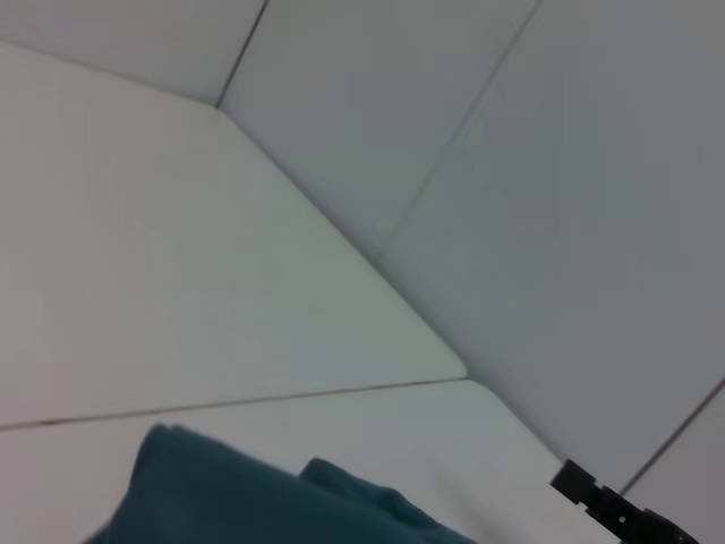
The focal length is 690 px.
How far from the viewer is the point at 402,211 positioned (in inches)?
32.40

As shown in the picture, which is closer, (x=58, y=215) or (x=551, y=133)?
(x=58, y=215)

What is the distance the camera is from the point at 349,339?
650 millimetres

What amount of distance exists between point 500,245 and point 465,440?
0.228m

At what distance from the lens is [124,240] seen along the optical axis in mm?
583

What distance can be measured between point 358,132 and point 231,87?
0.861 ft

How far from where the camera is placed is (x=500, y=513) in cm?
54.1

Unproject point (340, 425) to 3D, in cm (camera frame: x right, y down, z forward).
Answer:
(-1.1, 11.4, 52.5)

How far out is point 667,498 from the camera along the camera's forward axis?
2.050ft

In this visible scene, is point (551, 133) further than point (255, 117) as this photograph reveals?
No

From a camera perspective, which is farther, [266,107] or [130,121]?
[266,107]

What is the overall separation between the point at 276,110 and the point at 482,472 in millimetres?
594

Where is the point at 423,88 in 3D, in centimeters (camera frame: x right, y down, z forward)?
(8.0, -21.9, 81.1)

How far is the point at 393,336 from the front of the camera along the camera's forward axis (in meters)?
0.706

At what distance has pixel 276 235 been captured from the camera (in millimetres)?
765

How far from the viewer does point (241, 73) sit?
3.331 feet

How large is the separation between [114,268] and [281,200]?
346mm

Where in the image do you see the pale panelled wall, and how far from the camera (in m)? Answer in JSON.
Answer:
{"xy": [544, 227], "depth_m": 0.708}
